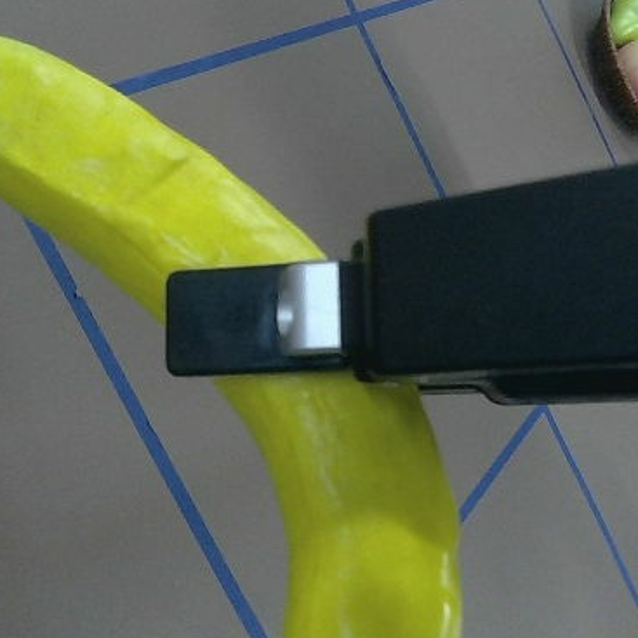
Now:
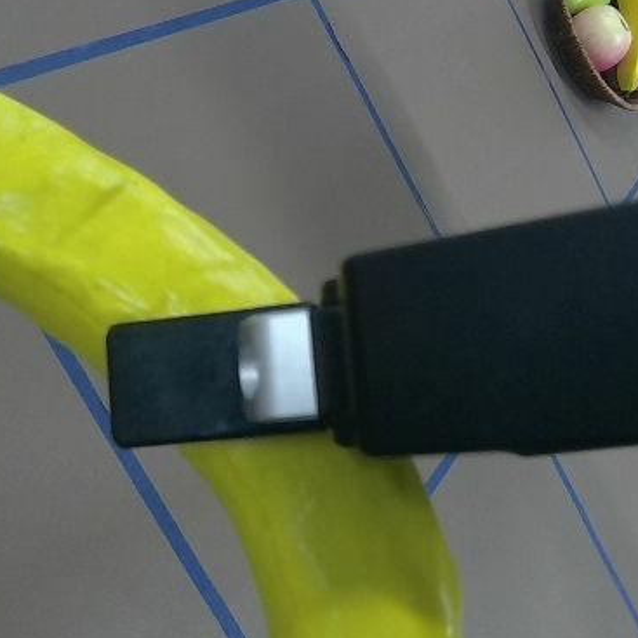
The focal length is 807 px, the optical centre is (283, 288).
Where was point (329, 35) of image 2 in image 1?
[377, 66]
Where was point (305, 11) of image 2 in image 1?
[354, 42]
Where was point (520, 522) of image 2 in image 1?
[550, 553]
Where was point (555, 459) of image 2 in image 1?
[587, 492]
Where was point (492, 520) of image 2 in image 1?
[523, 550]
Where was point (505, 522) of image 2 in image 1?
[535, 553]
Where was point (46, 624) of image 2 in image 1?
[90, 634]
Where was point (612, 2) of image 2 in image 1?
out of view
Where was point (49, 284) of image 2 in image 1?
moved
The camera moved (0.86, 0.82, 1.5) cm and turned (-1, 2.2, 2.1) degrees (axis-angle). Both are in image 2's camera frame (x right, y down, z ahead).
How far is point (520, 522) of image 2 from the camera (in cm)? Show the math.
Match in image 1: (550, 553)
Lens distortion: small
With the camera's turn undone = (550, 553) rotated by (1, -2.2, -2.1) degrees = (524, 525)
Parallax in x = 524 - 520 = 4 px, too small to triangulate
Estimated depth ≈ 70.6 cm
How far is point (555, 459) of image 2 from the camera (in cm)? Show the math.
Match in image 1: (587, 492)
Lens distortion: small
With the camera's turn undone = (587, 492) rotated by (1, -2.2, -2.1) degrees = (558, 464)
Parallax in y = 464 - 459 = 5 px, too small to triangulate
Estimated depth ≈ 77.9 cm
